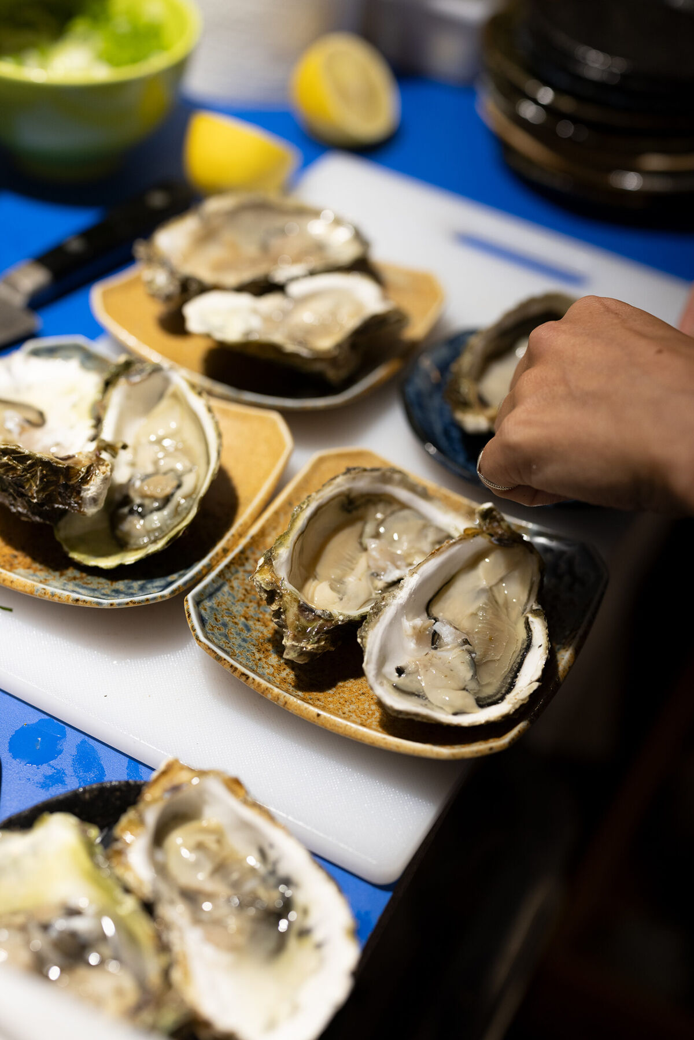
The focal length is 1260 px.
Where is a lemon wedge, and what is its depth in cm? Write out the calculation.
Location: (234, 155)
Opposite edges: (183, 144), (294, 167)
Size in pixels = √((294 − 183)² + (167 − 144)²) = 113 px
Actual size ≈ 7.0 cm
Distance from the camera = focal length × actual size ÷ size in pixels = 1260 × 7.0 ÷ 113 = 78.1 cm
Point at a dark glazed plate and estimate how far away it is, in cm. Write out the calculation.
Location: (342, 667)
Opposite edges: (188, 620), (582, 645)
Size in pixels = √((582 − 188)² + (645 − 620)²) = 395 px
Actual size ≈ 17.2 cm
Distance from the camera = focal length × actual size ÷ size in pixels = 1260 × 17.2 ÷ 395 = 54.9 cm
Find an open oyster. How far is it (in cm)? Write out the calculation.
Location: (246, 244)
Opposite edges: (137, 257), (358, 232)
Size in pixels = √((358 − 137)² + (257 − 232)²) = 222 px
Actual size ≈ 12.6 cm
Distance from the camera = focal length × actual size ÷ size in pixels = 1260 × 12.6 ÷ 222 = 71.5 cm
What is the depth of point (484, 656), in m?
0.54
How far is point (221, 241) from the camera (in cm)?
72.0
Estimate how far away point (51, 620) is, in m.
0.57
